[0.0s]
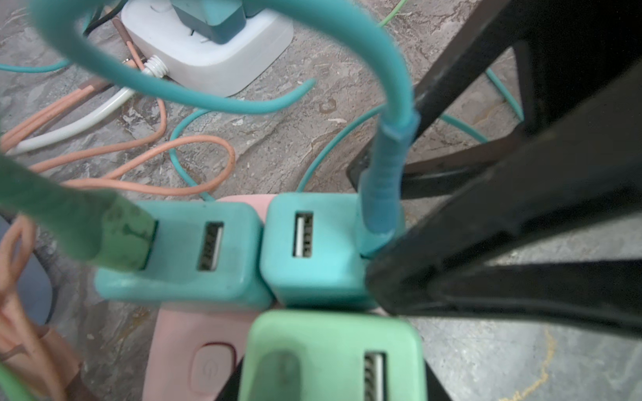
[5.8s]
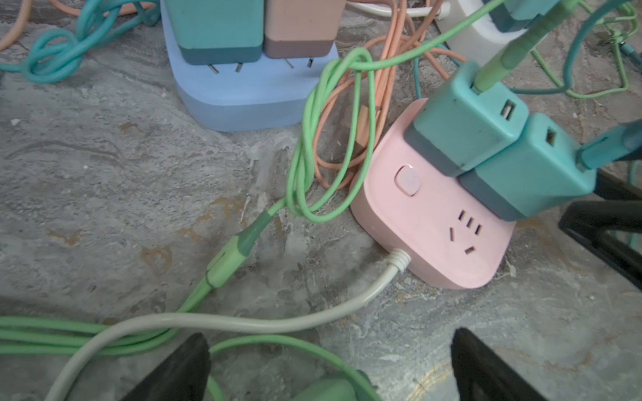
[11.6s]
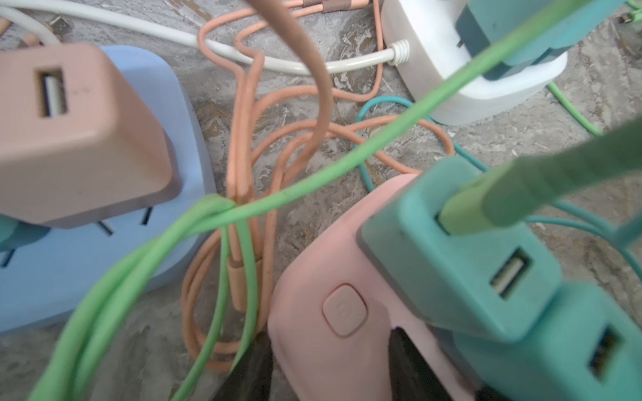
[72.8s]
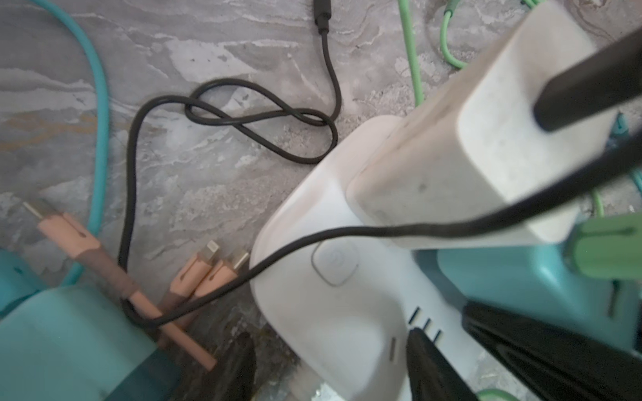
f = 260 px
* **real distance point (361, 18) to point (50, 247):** 18 cm
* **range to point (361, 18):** 15 cm
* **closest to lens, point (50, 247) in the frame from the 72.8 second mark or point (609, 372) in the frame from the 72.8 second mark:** Point (609, 372) in the frame from the 72.8 second mark
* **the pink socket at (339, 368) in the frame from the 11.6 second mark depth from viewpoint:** 9 cm
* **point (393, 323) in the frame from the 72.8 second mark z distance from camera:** 10 cm
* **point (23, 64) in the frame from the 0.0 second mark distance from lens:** 21 cm
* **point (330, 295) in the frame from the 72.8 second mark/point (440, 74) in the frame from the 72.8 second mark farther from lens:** Point (440, 74) in the frame from the 72.8 second mark
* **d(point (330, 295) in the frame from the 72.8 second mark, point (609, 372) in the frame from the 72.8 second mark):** 7 cm
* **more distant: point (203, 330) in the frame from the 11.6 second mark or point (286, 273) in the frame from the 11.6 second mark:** Point (203, 330) in the frame from the 11.6 second mark
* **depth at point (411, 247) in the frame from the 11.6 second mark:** 6 cm
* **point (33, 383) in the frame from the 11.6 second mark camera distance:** 11 cm
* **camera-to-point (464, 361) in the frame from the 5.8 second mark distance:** 8 cm
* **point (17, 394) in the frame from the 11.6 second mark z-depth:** 11 cm
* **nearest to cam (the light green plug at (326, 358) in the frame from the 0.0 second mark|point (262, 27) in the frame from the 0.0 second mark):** The light green plug at (326, 358) in the frame from the 0.0 second mark
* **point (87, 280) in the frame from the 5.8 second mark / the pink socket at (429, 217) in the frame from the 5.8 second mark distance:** 18 cm
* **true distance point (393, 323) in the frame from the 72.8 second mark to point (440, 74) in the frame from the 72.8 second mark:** 14 cm
